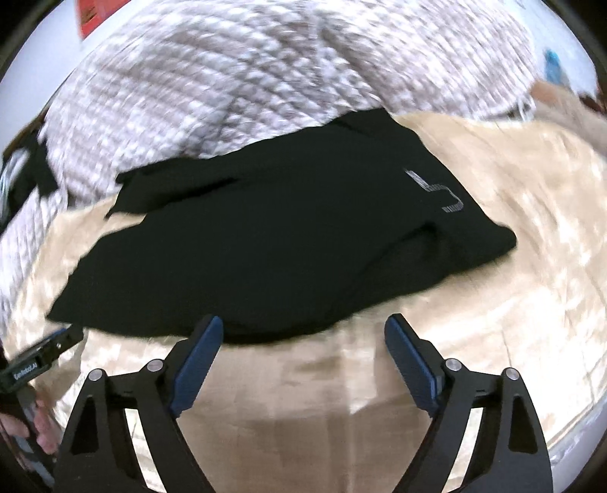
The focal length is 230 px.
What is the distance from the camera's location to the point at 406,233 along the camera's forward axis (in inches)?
6.11

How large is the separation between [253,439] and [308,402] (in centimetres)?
4.0

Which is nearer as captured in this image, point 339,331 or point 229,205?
point 339,331

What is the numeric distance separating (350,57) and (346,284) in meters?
0.417

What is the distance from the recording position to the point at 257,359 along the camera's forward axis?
0.136 meters

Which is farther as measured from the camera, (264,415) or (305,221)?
(305,221)

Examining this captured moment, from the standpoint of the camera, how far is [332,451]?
0.286ft

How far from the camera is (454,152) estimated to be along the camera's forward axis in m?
0.233

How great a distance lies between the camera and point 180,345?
3.28 inches

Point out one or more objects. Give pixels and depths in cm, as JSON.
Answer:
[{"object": "unreadable grey logo", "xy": [419, 181], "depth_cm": 20.5}]

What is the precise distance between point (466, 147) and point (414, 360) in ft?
1.004

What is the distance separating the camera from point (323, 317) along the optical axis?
0.438ft

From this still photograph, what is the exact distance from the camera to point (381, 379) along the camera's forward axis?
11.1 cm

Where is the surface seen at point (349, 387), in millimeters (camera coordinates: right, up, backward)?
(27, -74, -113)

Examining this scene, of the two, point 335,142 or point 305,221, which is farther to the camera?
point 335,142

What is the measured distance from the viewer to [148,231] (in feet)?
0.879

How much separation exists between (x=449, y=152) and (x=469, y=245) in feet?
0.576

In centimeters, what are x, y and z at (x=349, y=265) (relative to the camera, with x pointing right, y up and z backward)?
(3.2, -0.7, -15.2)
